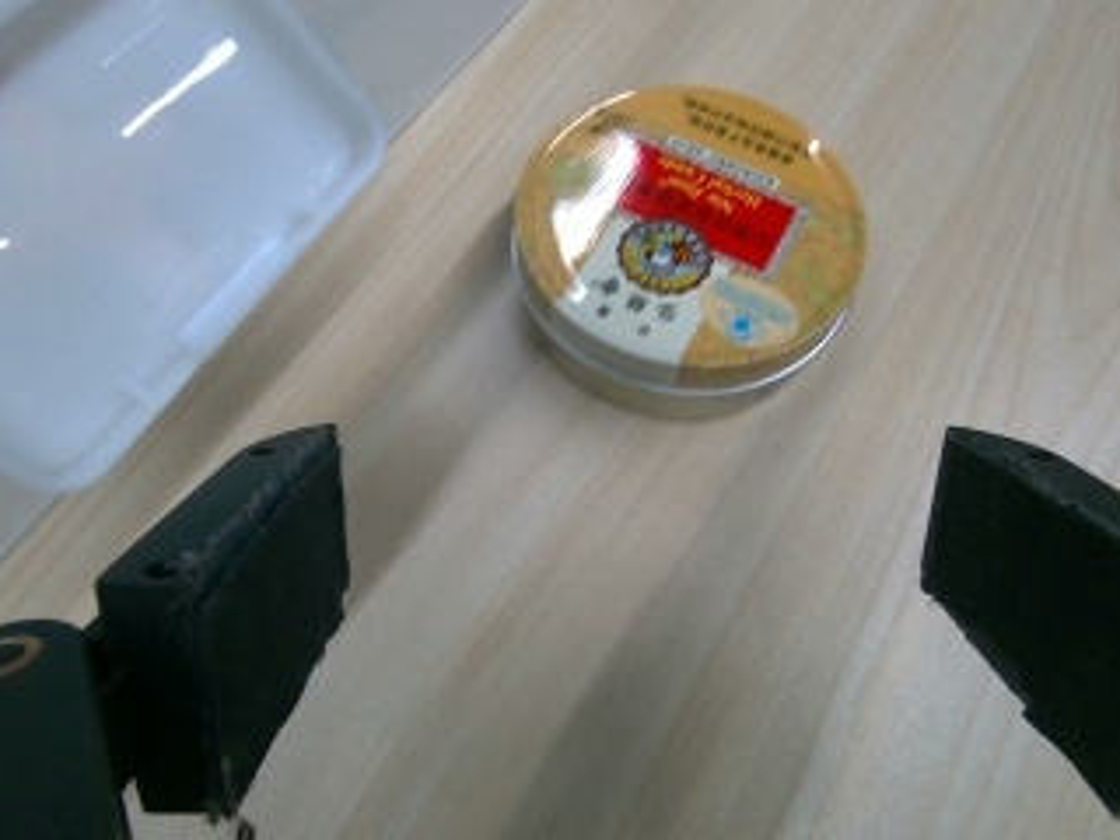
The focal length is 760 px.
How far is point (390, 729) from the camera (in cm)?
13.4
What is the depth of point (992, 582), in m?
0.085
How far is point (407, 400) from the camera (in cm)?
16.0
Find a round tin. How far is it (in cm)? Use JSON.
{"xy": [687, 204], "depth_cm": 15.2}
